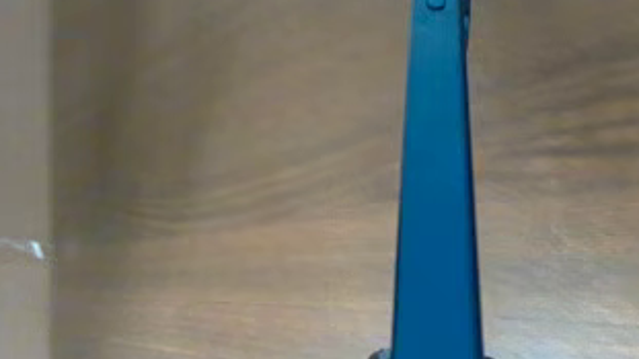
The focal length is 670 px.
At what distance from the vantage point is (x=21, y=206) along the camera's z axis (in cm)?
90.2

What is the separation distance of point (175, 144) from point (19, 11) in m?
0.445

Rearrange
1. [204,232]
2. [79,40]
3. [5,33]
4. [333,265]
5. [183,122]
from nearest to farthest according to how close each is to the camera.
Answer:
1. [333,265]
2. [204,232]
3. [183,122]
4. [79,40]
5. [5,33]

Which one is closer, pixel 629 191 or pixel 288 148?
pixel 629 191

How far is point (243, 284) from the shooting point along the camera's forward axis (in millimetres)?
511

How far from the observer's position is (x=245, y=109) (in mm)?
514

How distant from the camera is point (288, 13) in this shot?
467mm

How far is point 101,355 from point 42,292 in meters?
0.188

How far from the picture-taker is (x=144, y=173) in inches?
26.43

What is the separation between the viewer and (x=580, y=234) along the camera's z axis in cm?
27.0

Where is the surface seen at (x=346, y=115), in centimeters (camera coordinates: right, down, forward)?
(1.8, -3.9, 40.9)

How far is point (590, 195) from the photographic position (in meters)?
0.266

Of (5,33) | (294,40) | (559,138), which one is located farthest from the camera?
(5,33)

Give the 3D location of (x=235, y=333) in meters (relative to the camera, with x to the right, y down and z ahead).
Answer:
(-0.059, 0.113, 0.518)

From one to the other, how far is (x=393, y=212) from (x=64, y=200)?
2.011ft

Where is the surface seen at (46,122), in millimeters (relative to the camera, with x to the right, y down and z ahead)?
(-342, -76, 928)

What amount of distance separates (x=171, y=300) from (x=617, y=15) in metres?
0.467

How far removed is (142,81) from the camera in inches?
26.91

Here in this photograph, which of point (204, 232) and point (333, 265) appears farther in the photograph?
point (204, 232)

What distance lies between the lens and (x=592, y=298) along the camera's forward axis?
0.869 ft

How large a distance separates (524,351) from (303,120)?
0.718ft

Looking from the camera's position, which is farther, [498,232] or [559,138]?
[498,232]

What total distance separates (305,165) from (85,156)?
457 mm
